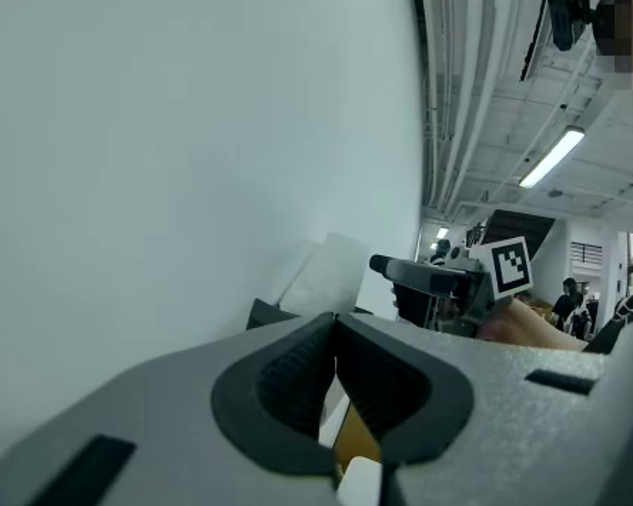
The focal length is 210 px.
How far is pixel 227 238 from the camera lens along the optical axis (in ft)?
0.547

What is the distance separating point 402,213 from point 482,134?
183.6 cm

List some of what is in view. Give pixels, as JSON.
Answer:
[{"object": "roll", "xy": [330, 275]}]

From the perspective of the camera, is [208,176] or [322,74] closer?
[208,176]

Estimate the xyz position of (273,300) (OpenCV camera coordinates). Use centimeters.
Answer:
(-4.9, 5.4, 24.4)

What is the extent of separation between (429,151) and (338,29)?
2.360 m

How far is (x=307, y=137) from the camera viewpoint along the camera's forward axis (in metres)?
0.219

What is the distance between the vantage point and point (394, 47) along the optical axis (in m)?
0.438

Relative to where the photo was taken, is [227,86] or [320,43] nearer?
[227,86]

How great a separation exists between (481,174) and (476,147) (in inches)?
25.34

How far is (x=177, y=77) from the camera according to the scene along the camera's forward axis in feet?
0.295

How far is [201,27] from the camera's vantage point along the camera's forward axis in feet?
0.274

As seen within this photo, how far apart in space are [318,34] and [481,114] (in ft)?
5.981

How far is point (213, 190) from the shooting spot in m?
0.143

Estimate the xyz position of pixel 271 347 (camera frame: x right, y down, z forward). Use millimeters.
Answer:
(-17, 37, 82)

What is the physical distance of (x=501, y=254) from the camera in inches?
8.26

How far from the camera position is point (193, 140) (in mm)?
116

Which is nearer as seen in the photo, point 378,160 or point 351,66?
point 351,66
